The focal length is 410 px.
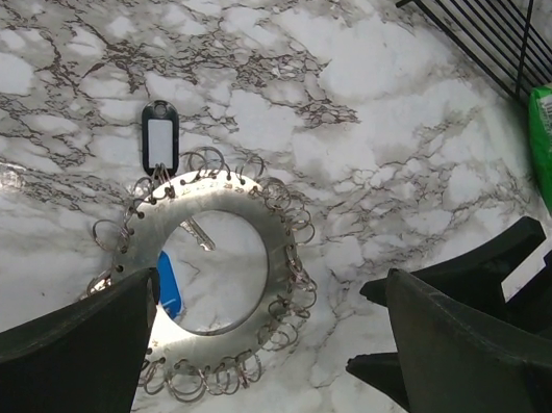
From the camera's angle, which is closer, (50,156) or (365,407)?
(50,156)

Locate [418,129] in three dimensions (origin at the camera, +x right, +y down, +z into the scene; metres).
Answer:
(0.142, -0.077, 0.406)

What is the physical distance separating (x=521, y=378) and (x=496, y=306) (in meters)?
0.226

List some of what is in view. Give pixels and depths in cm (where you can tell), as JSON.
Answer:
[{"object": "small dark oval tag", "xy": [158, 144], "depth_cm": 25.7}, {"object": "keyring", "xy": [283, 274]}]

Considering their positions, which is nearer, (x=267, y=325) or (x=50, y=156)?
(x=50, y=156)

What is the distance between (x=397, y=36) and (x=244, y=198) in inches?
9.01

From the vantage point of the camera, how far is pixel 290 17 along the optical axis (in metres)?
0.321

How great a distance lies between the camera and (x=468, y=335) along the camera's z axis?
8.4cm

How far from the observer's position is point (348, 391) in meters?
0.351

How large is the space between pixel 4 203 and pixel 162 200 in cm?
8.2

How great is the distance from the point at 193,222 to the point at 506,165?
41.7 centimetres

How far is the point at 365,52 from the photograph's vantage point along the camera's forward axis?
36.5 centimetres

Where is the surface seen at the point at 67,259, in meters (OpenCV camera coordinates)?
(-0.119, 0.030, 0.233)

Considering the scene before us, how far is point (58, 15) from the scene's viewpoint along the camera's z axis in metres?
0.233

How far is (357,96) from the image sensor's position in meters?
0.360

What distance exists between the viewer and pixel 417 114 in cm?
40.5

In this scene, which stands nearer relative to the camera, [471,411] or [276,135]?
[471,411]

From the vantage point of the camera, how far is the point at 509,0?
0.497 metres
